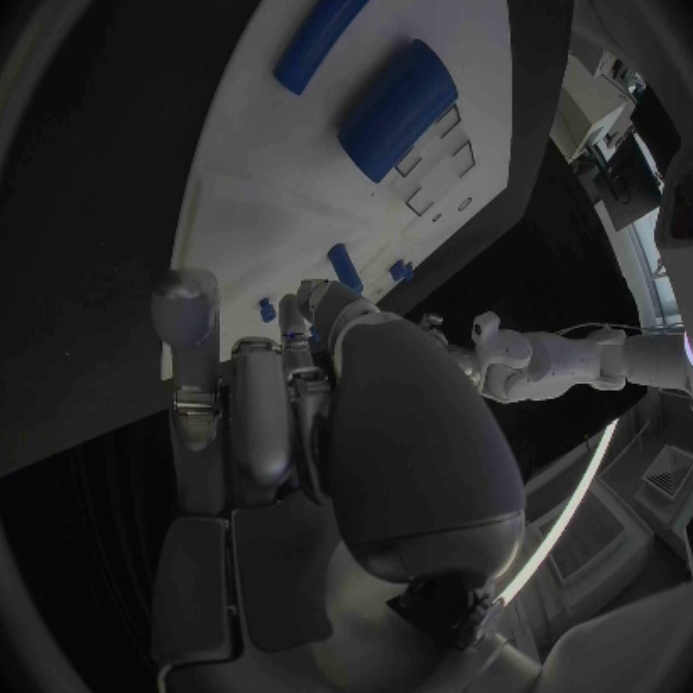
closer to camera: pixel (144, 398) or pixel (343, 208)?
pixel (343, 208)

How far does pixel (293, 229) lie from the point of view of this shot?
roughly 0.140 metres

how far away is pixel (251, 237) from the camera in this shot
roughly 0.125 metres

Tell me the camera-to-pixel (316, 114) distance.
roughly 0.089 metres

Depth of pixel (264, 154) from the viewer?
roughly 0.093 metres

